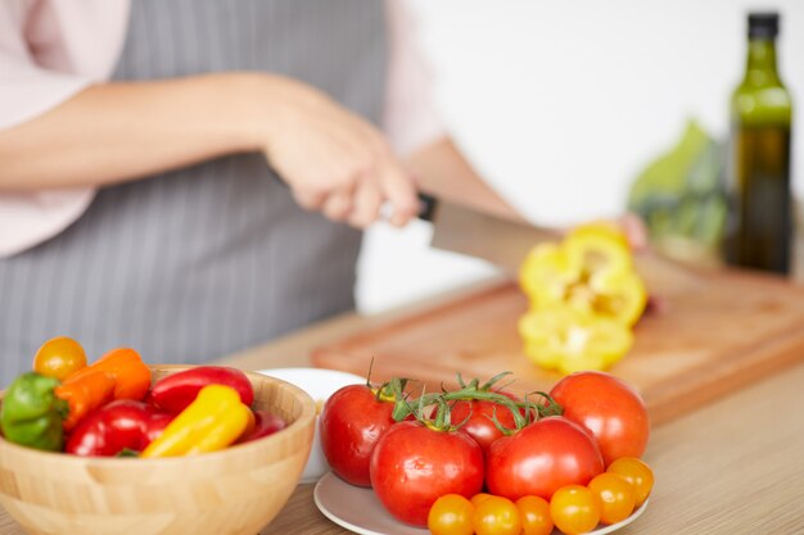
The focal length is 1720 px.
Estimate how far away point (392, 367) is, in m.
1.283
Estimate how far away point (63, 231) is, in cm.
135.1
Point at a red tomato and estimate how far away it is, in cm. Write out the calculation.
Pixel: (542, 459)
Opposite edges: (486, 474), (596, 445)
Size in the image = √((596 - 486)² + (474 - 445)²) = 114 px
Real size ≈ 6.2 cm
Depth = focal length × real size / size in the image = 1720 × 6.2 / 114 = 93.5 cm
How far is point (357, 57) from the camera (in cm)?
149.9
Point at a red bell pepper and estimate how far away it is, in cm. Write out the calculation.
Pixel: (117, 429)
Opposite edges: (67, 444), (171, 415)
Size in the image = √((171 - 67)² + (444 - 415)²) = 108 px
Real size ≈ 5.6 cm
Depth = focal length × real size / size in the image = 1720 × 5.6 / 108 = 89.2 cm
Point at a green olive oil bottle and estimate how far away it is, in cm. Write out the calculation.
Pixel: (760, 159)
Opposite edges: (758, 267), (760, 13)
Size in the image = √((760 - 758)² + (267 - 13)²) = 254 px
Real size ≈ 22.1 cm
Depth = focal length × real size / size in the image = 1720 × 22.1 / 254 = 149.7 cm
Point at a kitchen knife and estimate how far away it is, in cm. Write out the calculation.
Pixel: (522, 240)
Opposite edges: (419, 217), (699, 281)
Size in the image = √((699 - 419)² + (281 - 217)²) = 287 px
Real size ≈ 23.6 cm
Depth = focal length × real size / size in the image = 1720 × 23.6 / 287 = 141.4 cm
